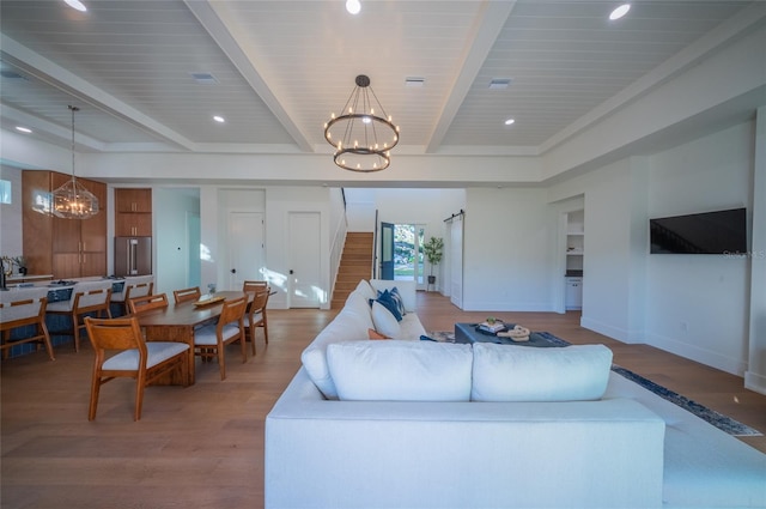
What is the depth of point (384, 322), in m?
2.668
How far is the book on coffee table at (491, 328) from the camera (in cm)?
317.4
